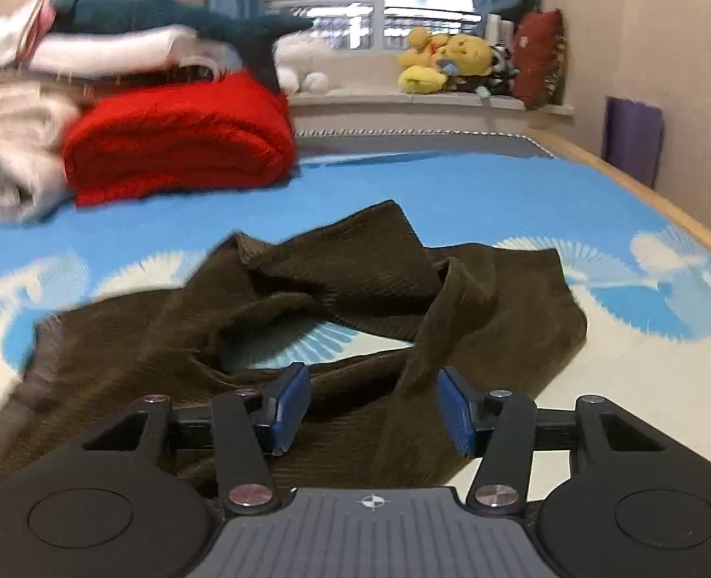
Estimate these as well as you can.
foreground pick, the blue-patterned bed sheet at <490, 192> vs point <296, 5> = blue-patterned bed sheet at <490, 192>
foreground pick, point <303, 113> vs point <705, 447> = point <705, 447>
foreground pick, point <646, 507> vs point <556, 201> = point <646, 507>
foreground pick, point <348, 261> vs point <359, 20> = point <348, 261>
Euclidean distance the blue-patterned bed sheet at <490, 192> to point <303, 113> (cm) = 78
